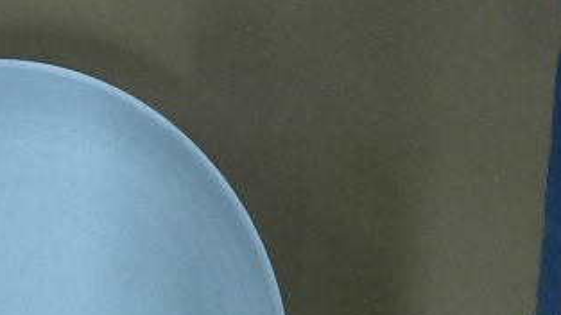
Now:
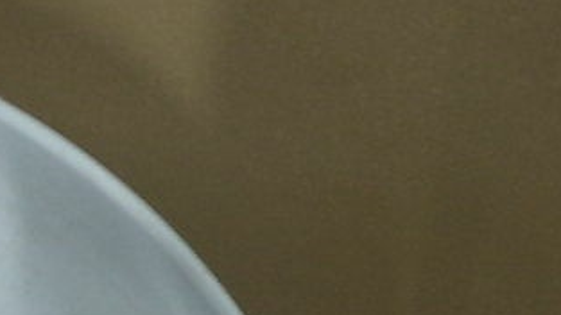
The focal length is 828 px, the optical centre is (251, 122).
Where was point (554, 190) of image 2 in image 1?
[383, 128]
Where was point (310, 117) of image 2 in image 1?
[263, 97]
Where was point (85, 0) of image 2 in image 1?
[152, 46]
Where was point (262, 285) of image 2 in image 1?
[242, 183]
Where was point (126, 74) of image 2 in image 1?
[173, 81]
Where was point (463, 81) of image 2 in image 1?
[336, 76]
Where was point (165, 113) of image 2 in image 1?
[192, 99]
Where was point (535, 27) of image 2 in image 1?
[369, 49]
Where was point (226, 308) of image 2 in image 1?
[220, 181]
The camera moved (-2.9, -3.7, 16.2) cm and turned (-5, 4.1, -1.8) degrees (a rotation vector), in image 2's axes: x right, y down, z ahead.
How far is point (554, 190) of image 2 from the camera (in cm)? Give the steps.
In image 1: (383, 128)
Lens distortion: small
Without the rotation = (383, 128) rotated by (5, -4.1, 1.8) degrees = (324, 59)
Shift in x = 324 - 554 = -230 px
Pixels from centre = 324 - 251 = 73 px
Depth = (focal length * move right - pixels from centre * move ahead) / shift = (828 * (-2.9) - 73 * 16.2) / (-230) = (-2401.2 - 1182.6) / (-230) = -3583.8 / (-230) = 15.6 cm
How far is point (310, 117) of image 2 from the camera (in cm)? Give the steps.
In image 1: (263, 97)
Lens distortion: small
Without the rotation = (263, 97) rotated by (5, -4.1, 1.8) degrees = (205, 24)
Shift in x = 205 - 310 = -105 px
Pixels from centre = 205 - 251 = -46 px
Depth = (focal length * move right - pixels from centre * move ahead) / shift = (828 * (-2.9) - (-46) * 16.2) / (-105) = (-2401.2 - (-745.2)) / (-105) = -1656 / (-105) = 15.8 cm
